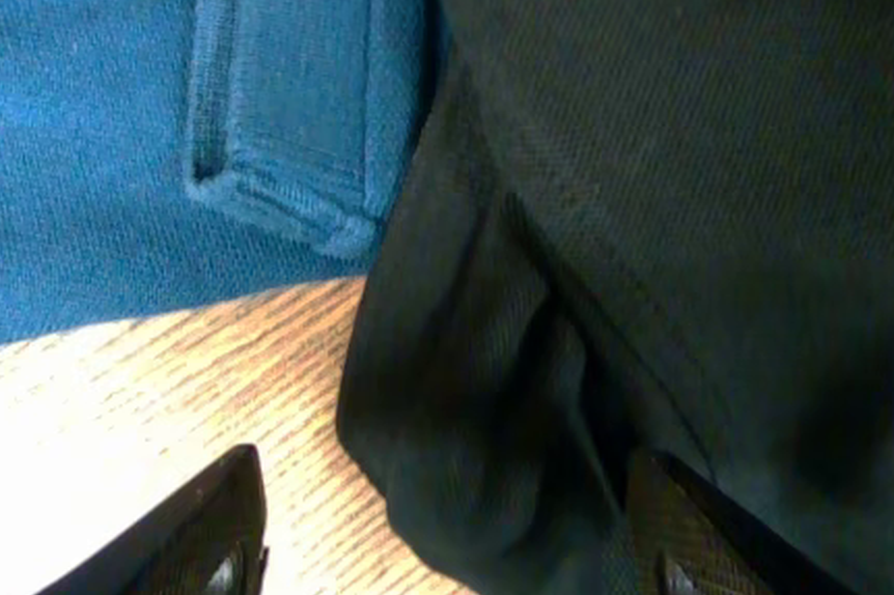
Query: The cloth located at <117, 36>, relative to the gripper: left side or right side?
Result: Looks like left.
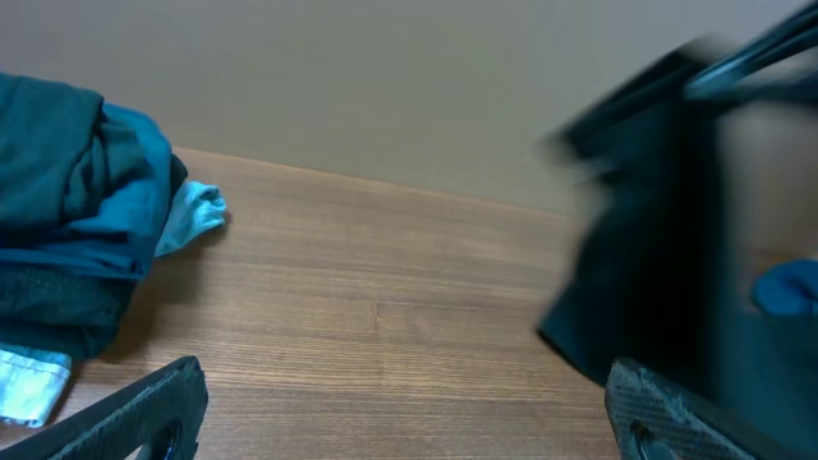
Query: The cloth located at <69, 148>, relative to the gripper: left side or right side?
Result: Looks like left.
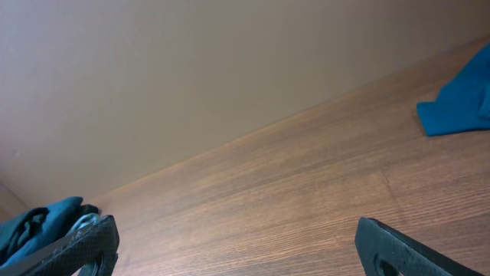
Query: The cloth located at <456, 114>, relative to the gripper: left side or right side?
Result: Looks like right.
